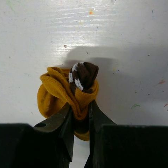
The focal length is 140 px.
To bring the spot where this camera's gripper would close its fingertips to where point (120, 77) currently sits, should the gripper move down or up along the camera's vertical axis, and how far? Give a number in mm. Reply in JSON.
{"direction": "up", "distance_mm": 25}

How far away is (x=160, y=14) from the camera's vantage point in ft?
0.340

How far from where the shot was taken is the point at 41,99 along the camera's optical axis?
17.5 centimetres

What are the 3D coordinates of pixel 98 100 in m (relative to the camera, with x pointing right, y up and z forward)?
(0.018, -0.020, 0.169)

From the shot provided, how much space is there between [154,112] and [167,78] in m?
0.044

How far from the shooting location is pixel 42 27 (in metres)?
0.145

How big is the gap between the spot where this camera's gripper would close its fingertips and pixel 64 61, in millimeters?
49

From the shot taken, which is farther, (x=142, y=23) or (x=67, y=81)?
(x=67, y=81)

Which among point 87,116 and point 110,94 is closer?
point 87,116

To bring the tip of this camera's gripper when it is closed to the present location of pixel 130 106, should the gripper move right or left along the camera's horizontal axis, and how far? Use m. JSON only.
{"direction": "right", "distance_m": 0.055}

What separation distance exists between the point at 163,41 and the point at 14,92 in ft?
0.706

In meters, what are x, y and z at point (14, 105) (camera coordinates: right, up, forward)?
(-0.121, -0.037, 0.241)

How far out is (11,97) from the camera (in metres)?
0.233

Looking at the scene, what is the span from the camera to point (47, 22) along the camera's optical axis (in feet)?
0.459

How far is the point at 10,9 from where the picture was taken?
0.483 ft

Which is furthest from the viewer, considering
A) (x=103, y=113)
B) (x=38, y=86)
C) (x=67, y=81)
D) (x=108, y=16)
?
(x=38, y=86)

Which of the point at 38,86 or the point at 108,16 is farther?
the point at 38,86

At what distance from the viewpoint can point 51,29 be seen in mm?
142

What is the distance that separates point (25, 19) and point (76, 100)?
10.3 cm

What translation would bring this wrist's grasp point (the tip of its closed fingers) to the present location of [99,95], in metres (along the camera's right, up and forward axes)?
(0.020, 0.004, 0.015)

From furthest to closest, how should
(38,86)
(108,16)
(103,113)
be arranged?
(38,86)
(108,16)
(103,113)

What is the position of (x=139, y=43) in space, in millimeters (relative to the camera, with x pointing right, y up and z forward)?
(49, 36, 120)

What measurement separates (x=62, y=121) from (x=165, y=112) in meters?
0.120

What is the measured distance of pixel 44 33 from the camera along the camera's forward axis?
0.485 ft

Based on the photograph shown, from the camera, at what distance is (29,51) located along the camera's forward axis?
168 mm

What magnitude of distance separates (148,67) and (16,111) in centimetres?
23.0

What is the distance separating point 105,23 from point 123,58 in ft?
0.120
